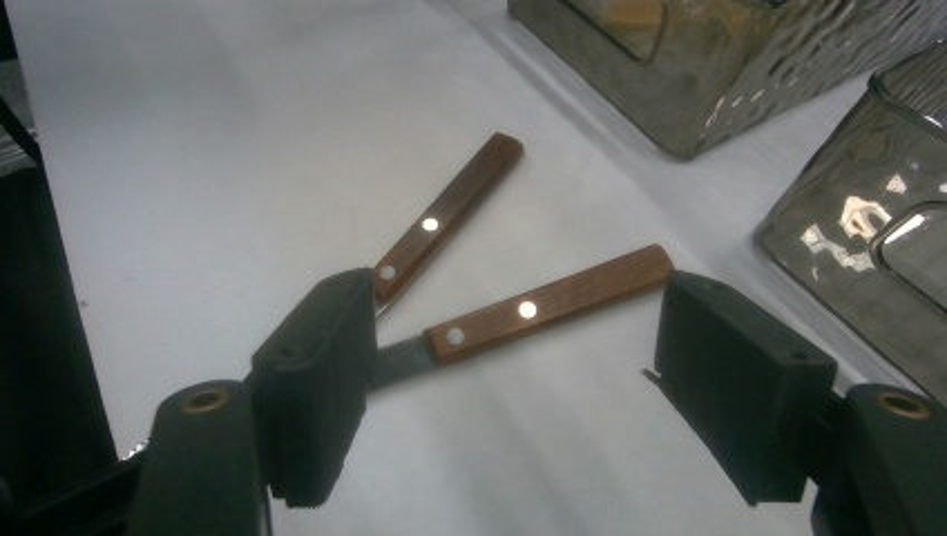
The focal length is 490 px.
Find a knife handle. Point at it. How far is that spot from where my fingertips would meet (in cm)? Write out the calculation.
Where the fingertips would meet: at (511, 296), depth ≈ 11.2 cm
Knife handle: at (633, 273), depth ≈ 18.4 cm
Forward = object depth - fingertip depth = 18.4 - 11.2 = 7.2 cm
Right of the fingertips ≈ 5.2 cm
Down from the fingertips ≈ -0.5 cm
Straight-line distance = √(forward² + right² + down²) = √(7.2² + 5.2² + (-0.5)²) = 8.9 cm
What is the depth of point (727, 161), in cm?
22.8
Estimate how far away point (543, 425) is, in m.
0.162
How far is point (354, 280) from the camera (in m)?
0.092
